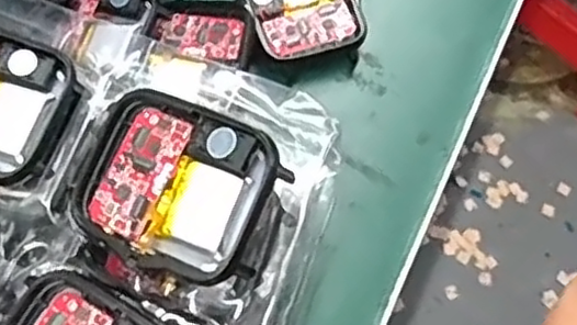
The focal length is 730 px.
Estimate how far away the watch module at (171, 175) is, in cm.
16.8
